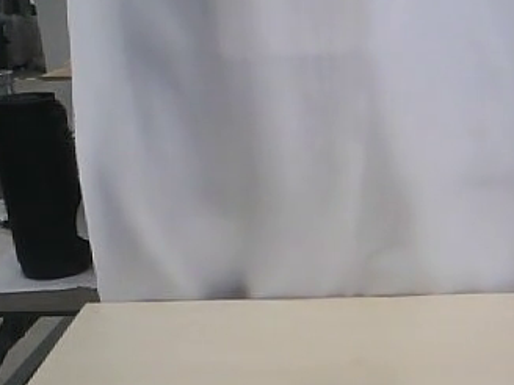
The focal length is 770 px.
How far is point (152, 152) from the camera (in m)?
0.625
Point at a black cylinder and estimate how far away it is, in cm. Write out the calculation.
Pixel: (28, 125)
Endpoints: (22, 95), (61, 275)
Span in the image = sqrt((61 - 22)^2 + (275 - 95)^2) = 184 px
True span: about 17.4 cm
Distance from the camera = focal length * true span / span in the image = 770 * 17.4 / 184 = 72.8 cm
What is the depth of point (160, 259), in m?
0.670
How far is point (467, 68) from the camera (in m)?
0.600
